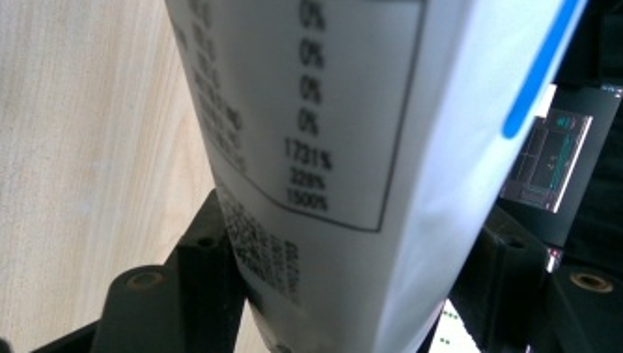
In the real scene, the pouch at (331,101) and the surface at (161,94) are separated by 18 centimetres, point to point.
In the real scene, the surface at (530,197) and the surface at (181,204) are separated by 122 centimetres, point to point.
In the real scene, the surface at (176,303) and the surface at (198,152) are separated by 20 centimetres, point to point.
